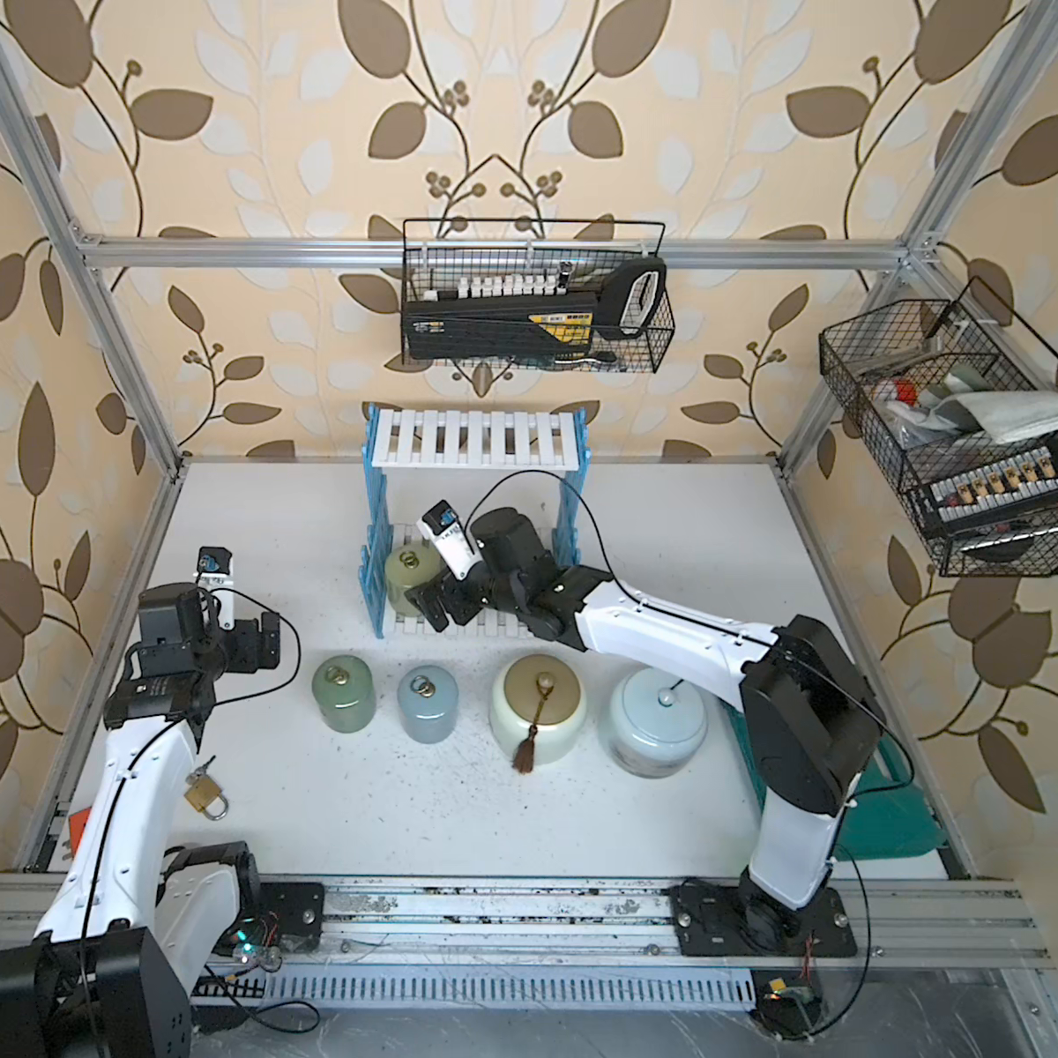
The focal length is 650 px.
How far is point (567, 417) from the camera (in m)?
0.895
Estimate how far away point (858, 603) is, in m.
1.078
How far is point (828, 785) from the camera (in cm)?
47.5
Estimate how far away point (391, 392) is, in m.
1.137
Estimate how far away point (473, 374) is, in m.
1.119
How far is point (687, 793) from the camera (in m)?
0.860
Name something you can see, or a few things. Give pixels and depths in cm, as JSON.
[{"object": "brass padlock", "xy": [206, 788], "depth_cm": 85.1}, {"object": "white socket bit rail", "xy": [469, 288], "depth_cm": 84.5}, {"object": "black and yellow tool case", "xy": [628, 306], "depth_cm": 88.4}]
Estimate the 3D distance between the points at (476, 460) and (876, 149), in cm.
65.8
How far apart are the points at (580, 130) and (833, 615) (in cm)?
80.2
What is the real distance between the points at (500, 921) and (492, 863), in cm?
6.2
